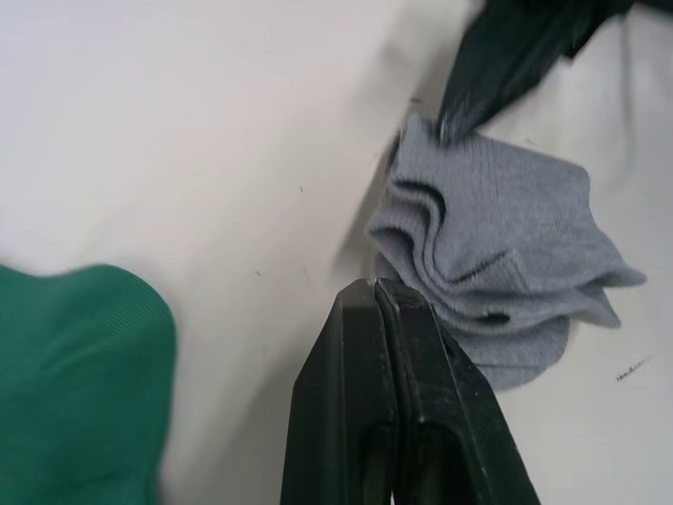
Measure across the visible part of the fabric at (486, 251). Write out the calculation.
Actual span: about 7.5 cm
Opposite edges: (374, 214), (603, 290)
Apparent span = sqrt((603 - 374)^2 + (290 - 214)^2) = 241 px
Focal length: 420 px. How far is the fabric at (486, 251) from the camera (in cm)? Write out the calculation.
Distance = focal length * actual span / apparent span = 420 * 7.5 / 241 = 13.1 cm
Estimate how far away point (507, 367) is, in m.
0.13
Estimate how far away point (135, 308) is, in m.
0.14
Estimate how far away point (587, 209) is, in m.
0.14
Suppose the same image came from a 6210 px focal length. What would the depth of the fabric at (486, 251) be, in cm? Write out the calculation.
Distance = focal length * actual span / apparent span = 6210 * 7.5 / 241 = 193.3 cm
